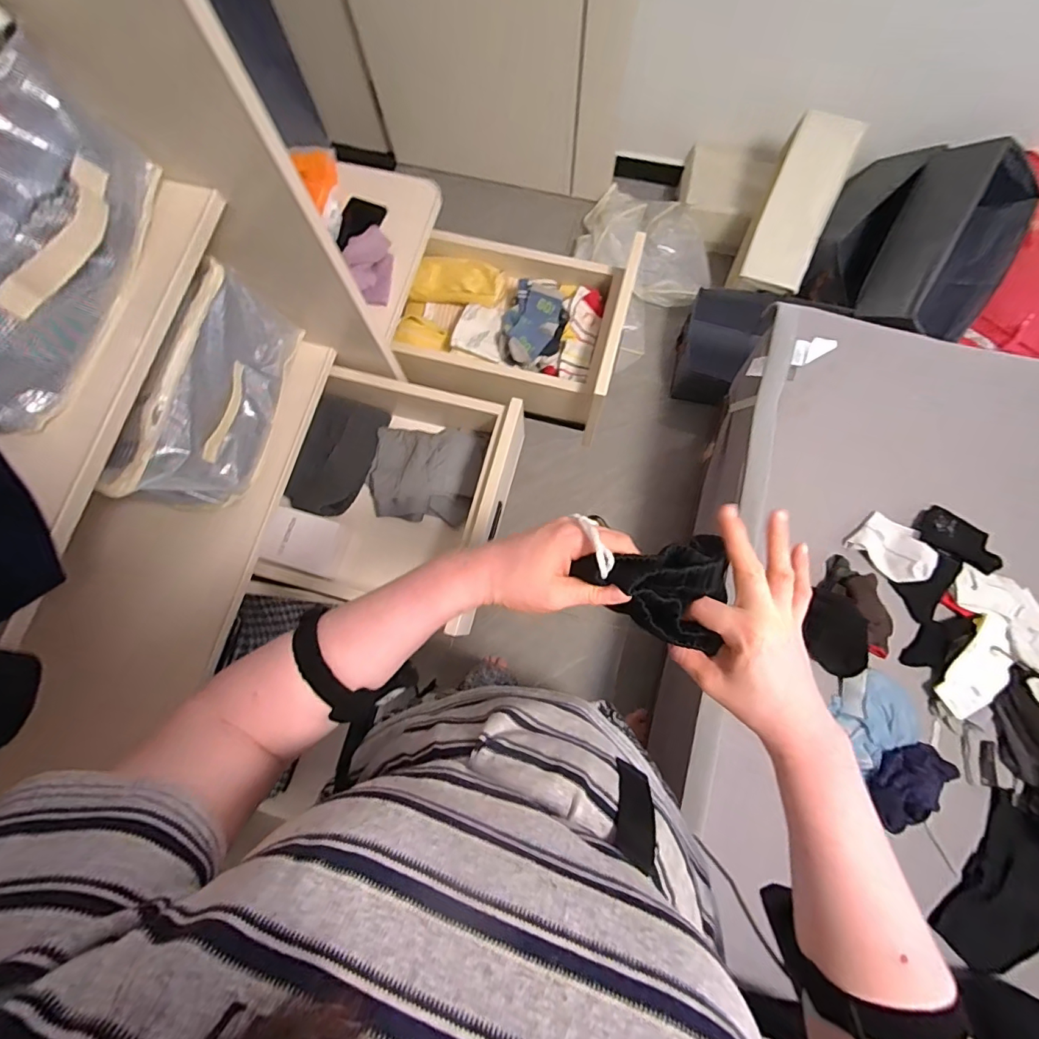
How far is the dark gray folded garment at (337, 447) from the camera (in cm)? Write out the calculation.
Edges: (358, 401), (314, 515)
True span ≈ 22.4 cm
Apparent span = √((358 − 314)² + (515 − 401)²) = 122 px
Focal length ≈ 490 px
Depth = focal length × true span / apparent span = 490 × 22.4 / 122 = 90.0 cm
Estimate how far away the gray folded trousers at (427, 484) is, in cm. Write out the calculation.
Edges: (367, 478), (479, 478)
True span ≈ 21.0 cm
Apparent span = 479 − 367 = 112 px
Depth = focal length × true span / apparent span = 490 × 21.0 / 112 = 91.9 cm
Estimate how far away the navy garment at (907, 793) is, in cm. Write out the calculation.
Edges: (945, 759), (885, 829)
True span ≈ 16.0 cm
Apparent span = √((945 − 885)² + (829 − 759)²) = 92 px
Depth = focal length × true span / apparent span = 490 × 16.0 / 92 = 85.2 cm
